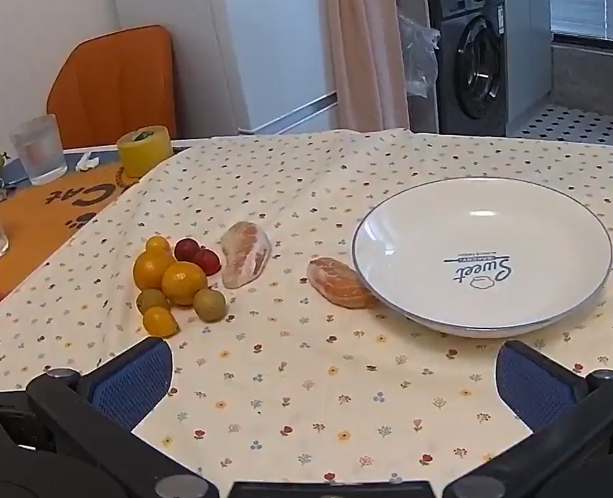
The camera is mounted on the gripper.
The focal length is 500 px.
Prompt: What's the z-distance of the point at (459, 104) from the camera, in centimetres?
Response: 184.5

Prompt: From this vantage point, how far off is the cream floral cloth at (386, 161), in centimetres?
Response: 60.7

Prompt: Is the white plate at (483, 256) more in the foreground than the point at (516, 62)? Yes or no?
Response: yes

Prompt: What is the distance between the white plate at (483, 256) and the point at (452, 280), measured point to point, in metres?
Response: 0.041

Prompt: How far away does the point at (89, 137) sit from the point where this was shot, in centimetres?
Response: 133.4

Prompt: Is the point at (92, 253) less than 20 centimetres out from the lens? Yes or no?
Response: no

